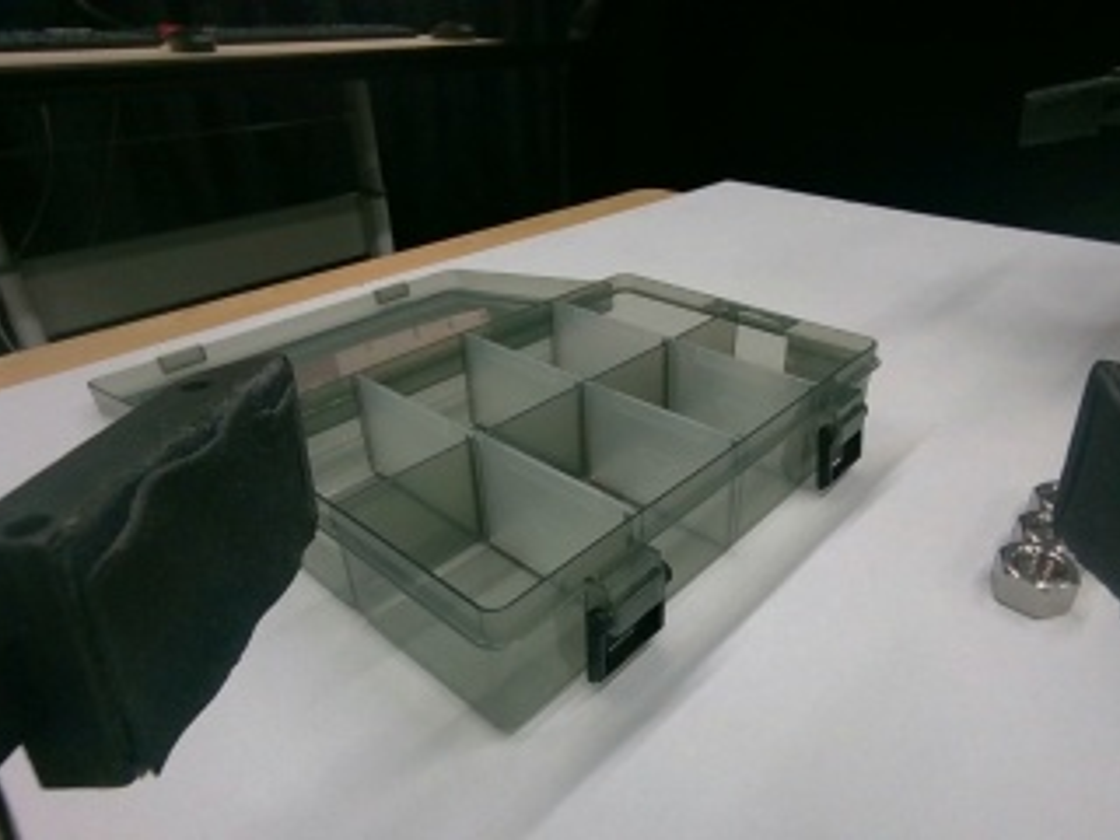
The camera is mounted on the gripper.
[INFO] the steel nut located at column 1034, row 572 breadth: 24 millimeters
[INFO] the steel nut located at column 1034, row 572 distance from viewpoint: 223 millimeters
